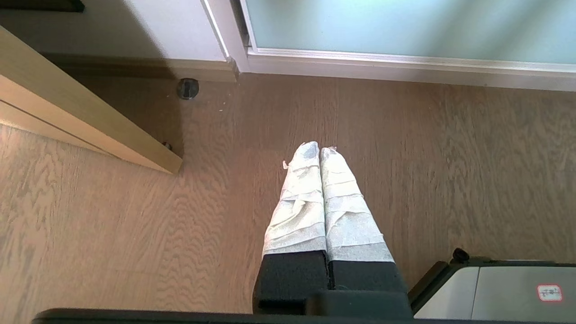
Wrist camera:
Question: Guess how far point (360,35) is from the lens. I need it in inches. Digits only.
Answer: 26.5

Question: Do you think the small red-bordered white sticker @ (550,293) or point (559,18) is closer to the camera?
Answer: small red-bordered white sticker @ (550,293)

Question: Is point (492,267) nearer to the point the photo was taken from than point (32,159)?
Answer: Yes

Question: Determine the distance from point (559,18) to the small red-bordered white sticker @ (550,293). I need it in inches. Digits only.
Answer: 20.7

Question: the depth at point (15,205)? I need it in inches. Digits only.
Answer: 29.7

